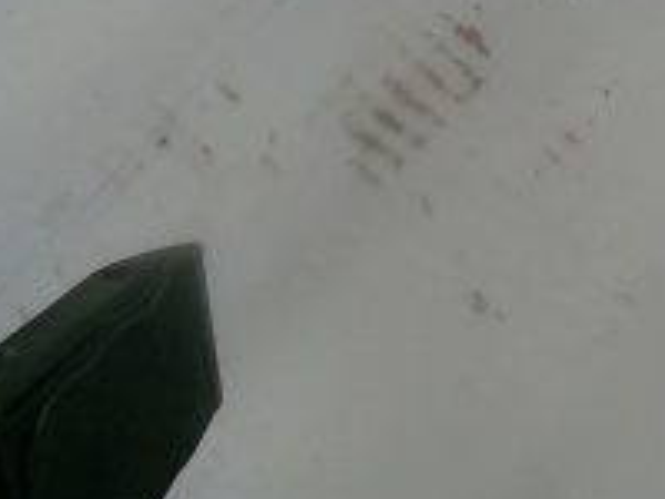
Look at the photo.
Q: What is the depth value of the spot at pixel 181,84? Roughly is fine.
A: About 11 in.
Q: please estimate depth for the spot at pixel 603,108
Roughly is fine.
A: About 11 in.
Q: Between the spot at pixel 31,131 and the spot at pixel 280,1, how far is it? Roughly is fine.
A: About 4 in.
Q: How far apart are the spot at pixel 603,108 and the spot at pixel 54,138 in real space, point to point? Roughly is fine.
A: About 8 in.
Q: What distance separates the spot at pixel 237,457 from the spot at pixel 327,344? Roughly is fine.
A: About 2 in.
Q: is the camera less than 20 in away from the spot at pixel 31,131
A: Yep.
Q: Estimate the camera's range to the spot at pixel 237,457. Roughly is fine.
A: About 12 in.
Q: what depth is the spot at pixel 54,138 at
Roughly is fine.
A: About 12 in.
